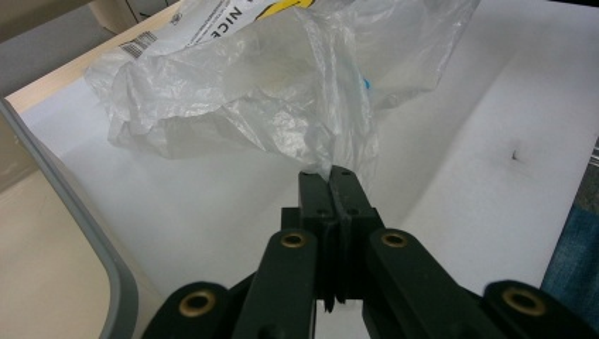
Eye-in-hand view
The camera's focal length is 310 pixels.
what is distance of the surface at 27,47 to the camera
Answer in centimeters. Number only. Answer: 185.9
Say whether the surface at 577,164 is located less than 39 cm from the camera that shot this. Reply YES or NO. Answer: YES
More than 47 cm between the camera and the surface at 447,243? Reply YES or NO. Answer: NO
